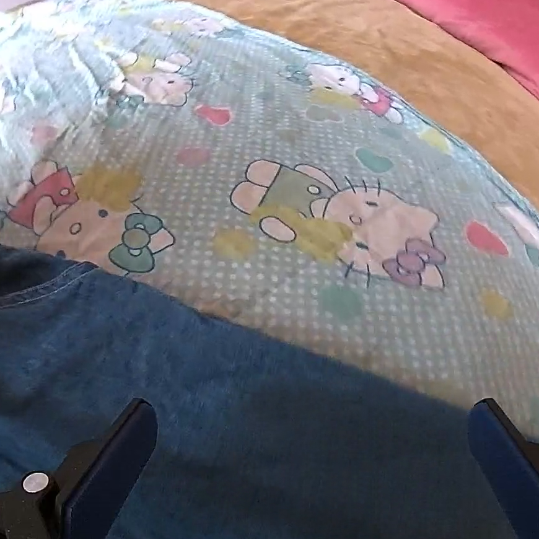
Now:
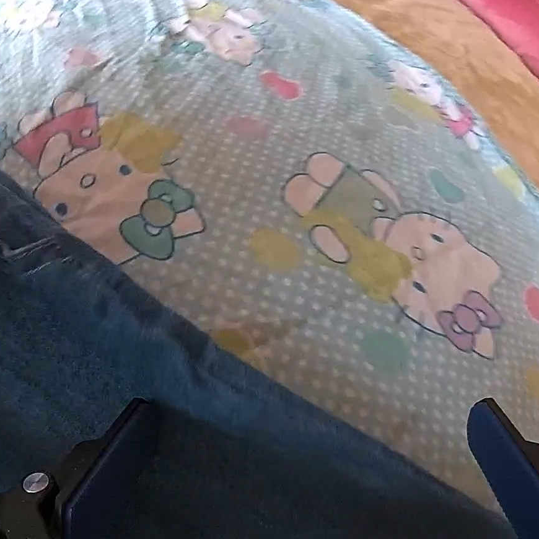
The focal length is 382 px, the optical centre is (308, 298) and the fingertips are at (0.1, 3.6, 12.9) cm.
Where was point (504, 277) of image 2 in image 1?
[442, 221]
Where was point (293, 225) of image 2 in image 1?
[245, 222]
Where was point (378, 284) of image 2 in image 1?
[325, 250]
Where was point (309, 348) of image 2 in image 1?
[275, 311]
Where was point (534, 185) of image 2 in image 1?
[460, 138]
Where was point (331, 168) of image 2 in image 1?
[268, 170]
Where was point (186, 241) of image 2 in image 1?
[163, 253]
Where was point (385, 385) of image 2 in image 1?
[346, 327]
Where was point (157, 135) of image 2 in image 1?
[122, 180]
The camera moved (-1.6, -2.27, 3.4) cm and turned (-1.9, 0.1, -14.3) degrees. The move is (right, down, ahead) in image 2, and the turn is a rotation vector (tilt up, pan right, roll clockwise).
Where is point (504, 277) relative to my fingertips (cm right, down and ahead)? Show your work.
Same point in image 1: (442, 221)
Lens distortion: too large to triangulate
Depth by eye ~ 19.9 cm
Right of the camera ~ 11.3 cm
Down from the camera ~ -1.2 cm
Offset = (right, down, depth) - fingertips = (11.3, -1.2, 19.9) - (0.1, 3.6, 12.9) = (11.2, -4.8, 7.0) cm
Between the fingers? no
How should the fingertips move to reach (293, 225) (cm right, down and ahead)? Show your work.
Same point in image 1: (245, 222)
Lens distortion: small
Corrected for the turn = (245, 222) rotated by (1.9, -0.1, 14.3) degrees = (266, 195)
Disparity in y = 195 - 225 = -30 px
Pixels from centre = 195 - 298 = -103 px
Depth = (focal length * move down - pixels from centre * move ahead) / disparity = (382 * (-2.27) - (-103) * 3.4) / (-30) = (-867.14 - (-350.2)) / (-30) = -516.94 / (-30) = 17.2 cm
Right of the camera = (x - centre x) * depth / focal length = (293 - 308) * 17.2 / 382 = -0.7 cm
Down from the camera = (y - centre y) * depth / focal length = (225 - 298) * 17.2 / 382 = -3.3 cm
Offset = (right, down, depth) - fingertips = (-0.7, -3.3, 17.2) - (0.1, 3.6, 12.9) = (-0.8, -6.9, 4.3) cm
Between the fingers? no
